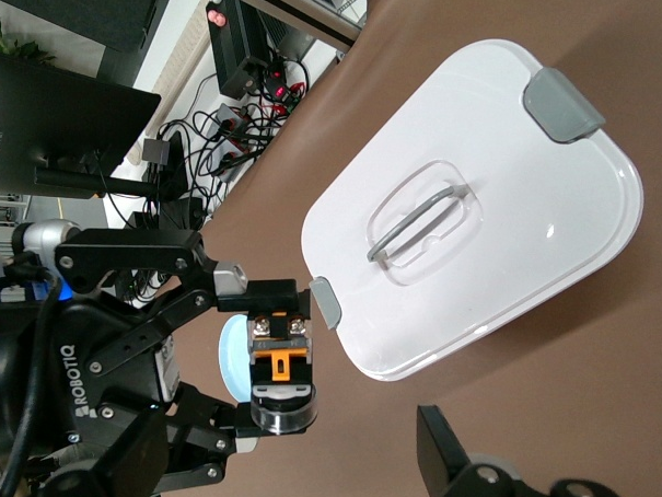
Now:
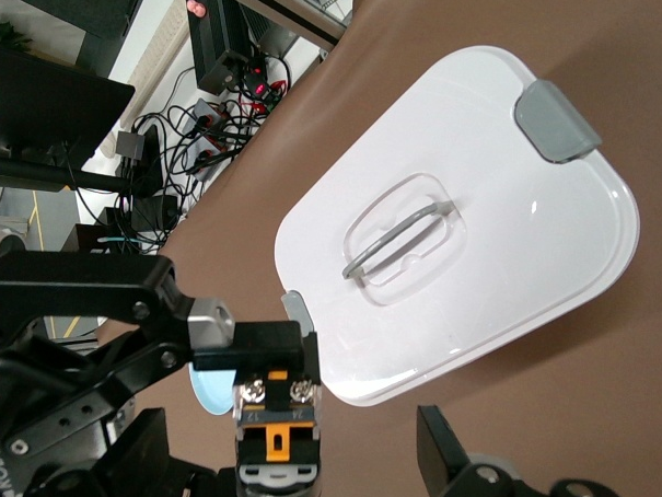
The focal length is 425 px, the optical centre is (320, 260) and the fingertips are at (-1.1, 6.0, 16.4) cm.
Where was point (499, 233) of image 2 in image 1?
[512, 212]
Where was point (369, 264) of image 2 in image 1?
[391, 247]
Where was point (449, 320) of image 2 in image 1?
[465, 295]
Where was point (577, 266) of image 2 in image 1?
[584, 238]
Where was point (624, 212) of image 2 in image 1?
[628, 185]
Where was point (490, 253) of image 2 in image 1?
[504, 230]
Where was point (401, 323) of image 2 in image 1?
[421, 301]
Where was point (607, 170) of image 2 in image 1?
[611, 147]
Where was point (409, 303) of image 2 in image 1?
[430, 282]
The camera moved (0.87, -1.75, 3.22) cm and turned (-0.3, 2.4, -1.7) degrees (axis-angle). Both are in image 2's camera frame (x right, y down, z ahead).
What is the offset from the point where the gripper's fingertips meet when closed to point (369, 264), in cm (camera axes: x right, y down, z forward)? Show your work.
Match in image 1: (391, 247)
Lens distortion: small
With the camera's turn undone = (391, 247) rotated by (0.3, -2.4, 1.7) degrees = (373, 247)
Disparity in y = 247 - 264 = -17 px
Pixels from centre = 247 - 260 = -13 px
Depth = (focal length * move down - pixels from centre * move ahead) / disparity = (425 * (-1.75) - (-13) * 3.22) / (-17) = (-743.75 - (-41.86)) / (-17) = -701.89 / (-17) = 41.3 cm
Right of the camera = (x - centre x) * depth / focal length = (369 - 320) * 41.3 / 425 = 4.8 cm
Down from the camera = (y - centre y) * depth / focal length = (264 - 260) * 41.3 / 425 = 0.4 cm
Offset = (right, down, depth) - fingertips = (4.8, 0.4, 41.3) - (-1.1, 6.0, 16.4) = (5.9, -5.6, 24.9) cm
Between the fingers? no
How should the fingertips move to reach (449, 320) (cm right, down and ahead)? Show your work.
Match in image 1: (465, 295)
Lens distortion: small
With the camera's turn undone = (465, 295) rotated by (0.3, -2.4, 1.7) degrees = (444, 296)
Disparity in y = 296 - 320 = -24 px
Pixels from centre = 296 - 260 = 36 px
Depth = (focal length * move down - pixels from centre * move ahead) / disparity = (425 * (-1.75) - 36 * 3.22) / (-24) = (-743.75 - 115.92) / (-24) = -859.67 / (-24) = 35.8 cm
Right of the camera = (x - centre x) * depth / focal length = (449 - 320) * 35.8 / 425 = 10.9 cm
Down from the camera = (y - centre y) * depth / focal length = (320 - 260) * 35.8 / 425 = 5.1 cm
Offset = (right, down, depth) - fingertips = (10.9, 5.1, 35.8) - (-1.1, 6.0, 16.4) = (12.0, -0.9, 19.4) cm
Between the fingers? no
